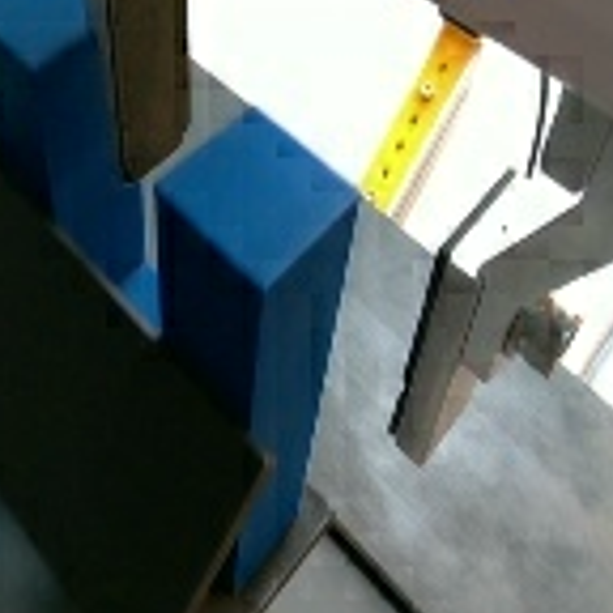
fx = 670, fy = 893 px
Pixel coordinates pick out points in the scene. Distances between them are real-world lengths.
pixel (325,312) → pixel (474,504) length = 27.1 centimeters.
pixel (368,359) → pixel (125,610) length = 30.6 centimeters.
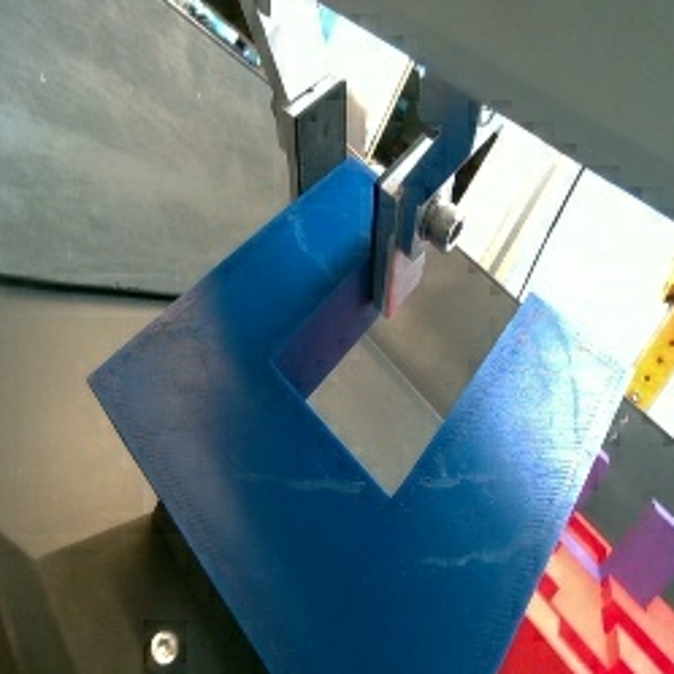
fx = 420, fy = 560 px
pixel (60,272) → pixel (510,596) length = 28.9 centimeters.
pixel (345,632) → pixel (453,634) length = 2.0 centimeters.
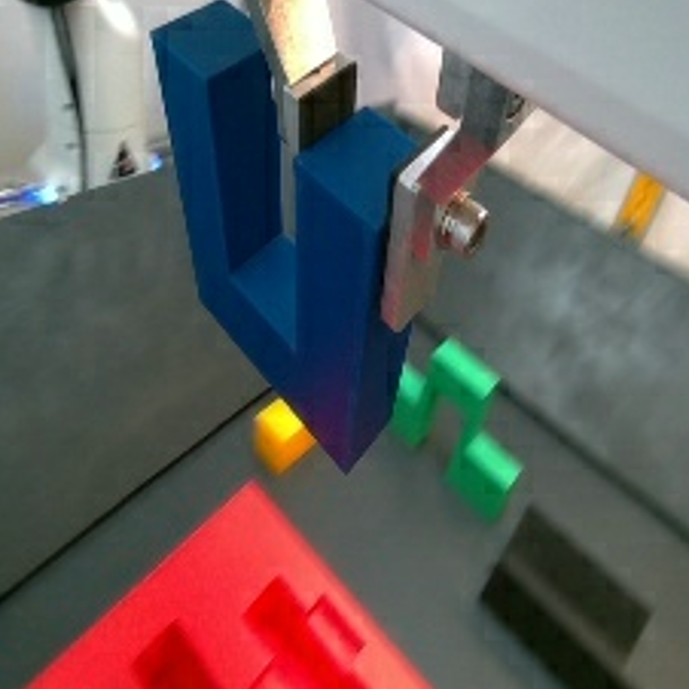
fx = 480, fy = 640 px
pixel (406,653) → pixel (349,86) length = 36.3 centimeters.
pixel (339,309) → pixel (266,312) length = 5.3 centimeters.
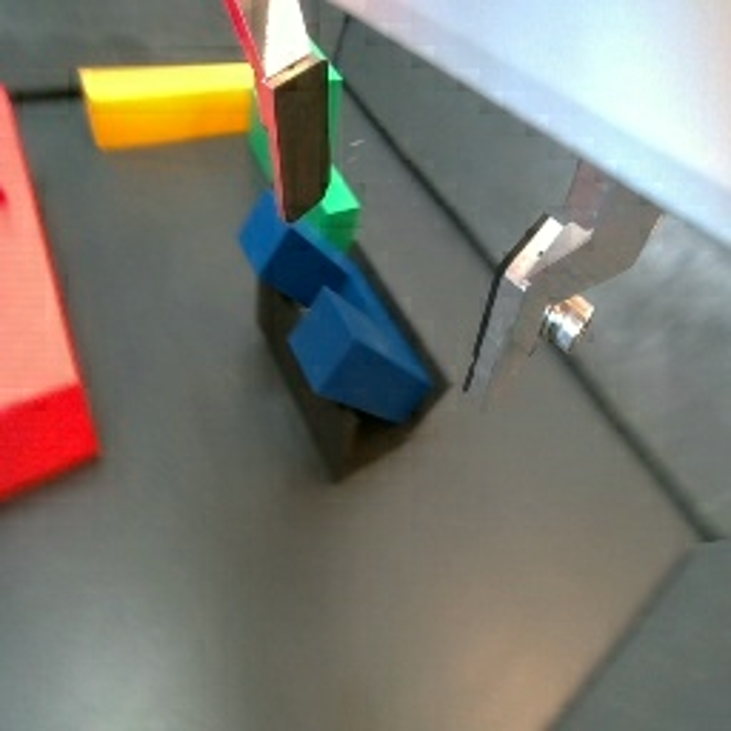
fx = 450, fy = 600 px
pixel (718,321) → pixel (192,498) length = 39.2 centimeters.
pixel (646,701) → pixel (109,589) length = 27.9 centimeters.
